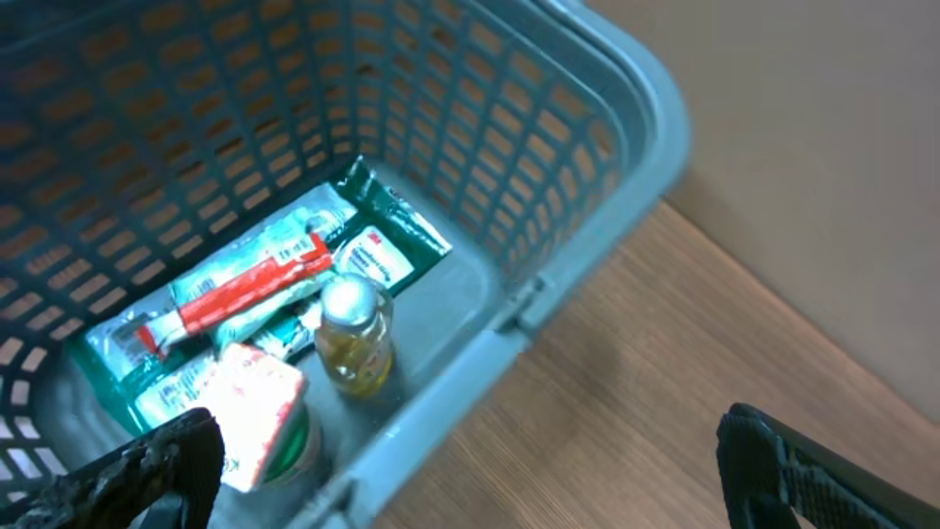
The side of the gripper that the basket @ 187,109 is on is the left.
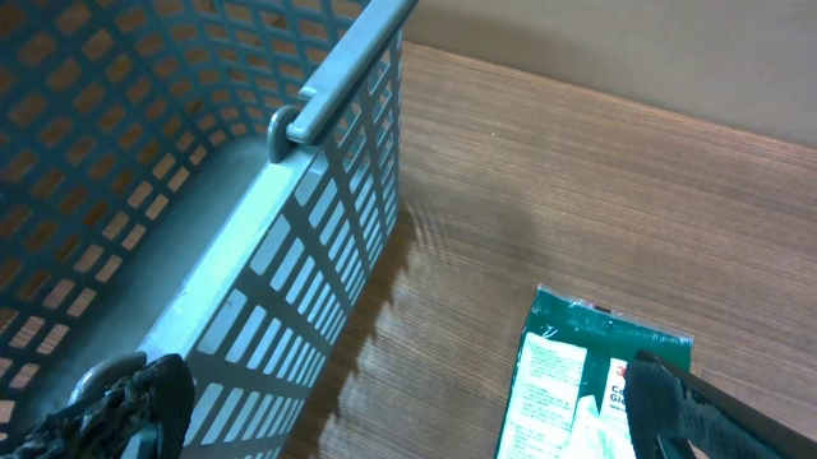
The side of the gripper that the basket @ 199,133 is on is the left.
